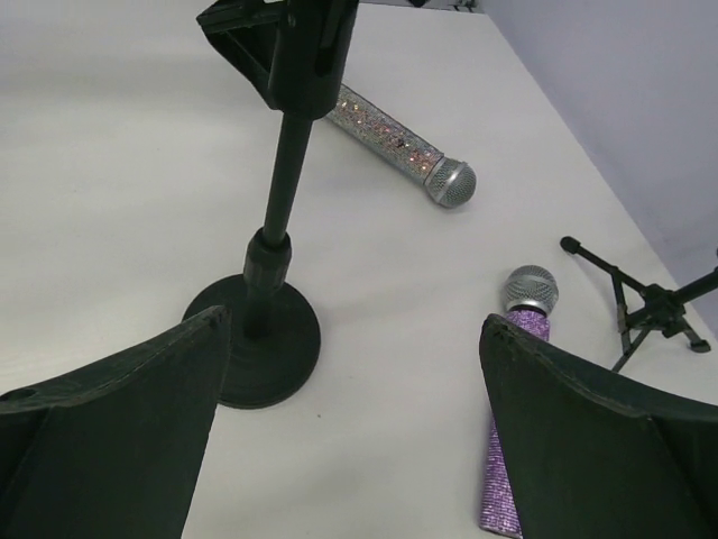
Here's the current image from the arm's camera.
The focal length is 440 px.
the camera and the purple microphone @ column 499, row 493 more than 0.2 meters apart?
Yes.

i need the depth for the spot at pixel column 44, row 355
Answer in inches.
Somewhere near 12 inches.

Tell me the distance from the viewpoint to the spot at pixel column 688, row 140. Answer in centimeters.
Around 52 centimeters.

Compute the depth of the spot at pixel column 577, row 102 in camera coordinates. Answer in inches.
25 inches or so.

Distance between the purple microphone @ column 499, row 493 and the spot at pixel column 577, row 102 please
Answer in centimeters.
~56 centimeters

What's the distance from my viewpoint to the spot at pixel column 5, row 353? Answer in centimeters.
30 centimeters, roughly.

